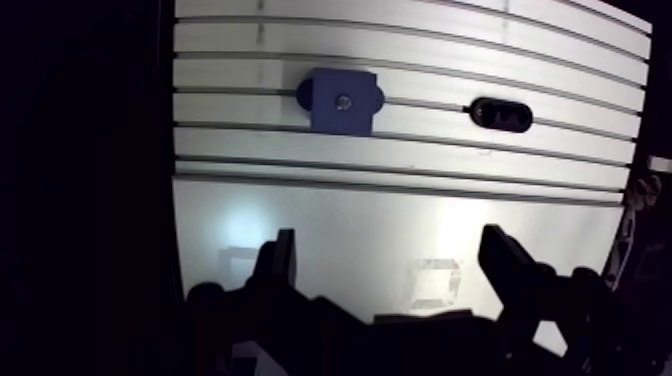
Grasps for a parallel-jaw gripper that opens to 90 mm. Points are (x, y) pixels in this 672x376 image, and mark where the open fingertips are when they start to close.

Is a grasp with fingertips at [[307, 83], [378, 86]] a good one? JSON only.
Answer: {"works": true}

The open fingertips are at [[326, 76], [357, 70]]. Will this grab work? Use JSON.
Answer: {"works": false, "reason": "too_narrow"}

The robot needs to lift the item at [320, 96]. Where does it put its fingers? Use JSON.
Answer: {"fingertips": [[306, 102], [377, 95]]}

